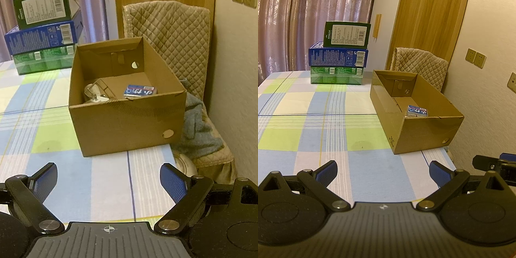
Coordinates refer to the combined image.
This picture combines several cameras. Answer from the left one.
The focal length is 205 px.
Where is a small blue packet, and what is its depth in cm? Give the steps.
Location: (139, 90)
Opposite edges: (124, 91), (156, 91)
Apparent span = 156 - 124 = 32 px
Real span ≈ 8.6 cm
Depth = focal length · real span / apparent span = 205 · 8.6 / 32 = 55.1 cm
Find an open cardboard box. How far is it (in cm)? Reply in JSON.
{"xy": [125, 125], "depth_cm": 37.3}
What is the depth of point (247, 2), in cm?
56.6
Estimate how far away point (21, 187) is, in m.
0.081
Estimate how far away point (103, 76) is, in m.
0.665
